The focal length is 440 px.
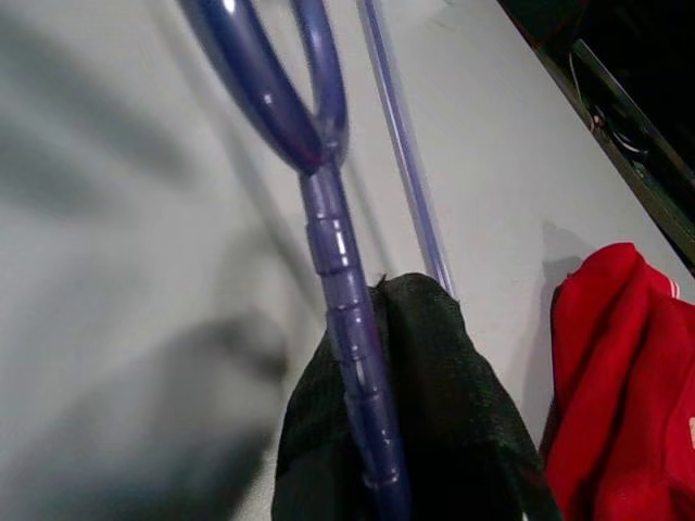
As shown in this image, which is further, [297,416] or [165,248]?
[165,248]

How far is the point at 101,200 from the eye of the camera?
108 mm

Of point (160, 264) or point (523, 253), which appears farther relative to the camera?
point (523, 253)

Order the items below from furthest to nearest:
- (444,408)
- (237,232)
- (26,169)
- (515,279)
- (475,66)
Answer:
1. (475,66)
2. (515,279)
3. (237,232)
4. (26,169)
5. (444,408)

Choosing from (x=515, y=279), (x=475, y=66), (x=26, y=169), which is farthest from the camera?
(x=475, y=66)

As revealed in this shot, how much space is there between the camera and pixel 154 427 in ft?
0.298

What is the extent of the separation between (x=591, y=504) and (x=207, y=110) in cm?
17.8

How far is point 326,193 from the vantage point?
0.057 m

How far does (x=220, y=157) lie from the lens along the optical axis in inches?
5.51

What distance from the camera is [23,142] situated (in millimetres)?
103

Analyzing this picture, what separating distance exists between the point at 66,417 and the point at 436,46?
0.347 meters

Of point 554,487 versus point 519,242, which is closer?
point 554,487

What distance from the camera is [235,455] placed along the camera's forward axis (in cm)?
9.7

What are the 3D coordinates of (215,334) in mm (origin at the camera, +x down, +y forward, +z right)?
(20, 109, -32)

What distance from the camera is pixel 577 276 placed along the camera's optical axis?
0.815ft

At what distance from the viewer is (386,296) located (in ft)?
0.304

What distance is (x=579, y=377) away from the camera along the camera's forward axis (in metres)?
0.191

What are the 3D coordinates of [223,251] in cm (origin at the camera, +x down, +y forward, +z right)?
(-0.1, 12.3, -3.4)

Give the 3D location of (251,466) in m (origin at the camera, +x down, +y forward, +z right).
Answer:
(0.048, 0.098, -0.021)

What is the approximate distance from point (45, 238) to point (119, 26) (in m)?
0.084

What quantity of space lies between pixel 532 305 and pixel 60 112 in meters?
0.214

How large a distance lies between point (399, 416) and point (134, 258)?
76 millimetres
